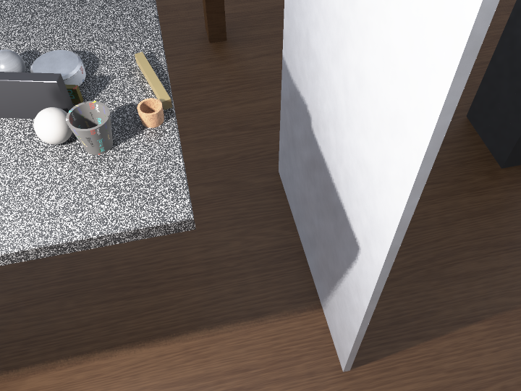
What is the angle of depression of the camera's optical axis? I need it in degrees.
53
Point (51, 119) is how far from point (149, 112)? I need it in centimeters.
15.1
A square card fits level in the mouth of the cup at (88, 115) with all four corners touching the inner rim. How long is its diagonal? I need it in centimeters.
5.5
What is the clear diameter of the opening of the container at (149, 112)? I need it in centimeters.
3.1
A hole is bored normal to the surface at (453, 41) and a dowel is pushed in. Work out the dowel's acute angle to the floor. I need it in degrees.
0
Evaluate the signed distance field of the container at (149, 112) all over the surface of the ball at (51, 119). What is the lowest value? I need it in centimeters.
10.0
